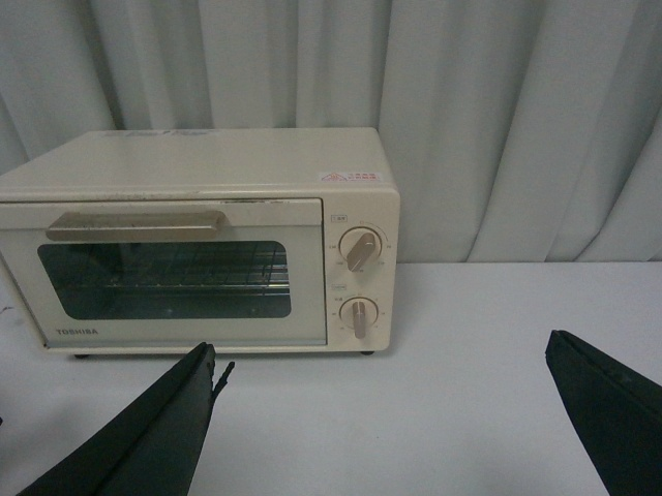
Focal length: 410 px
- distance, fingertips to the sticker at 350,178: 0.263m
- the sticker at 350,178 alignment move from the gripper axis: 0.007m to the right, then 0.050m down
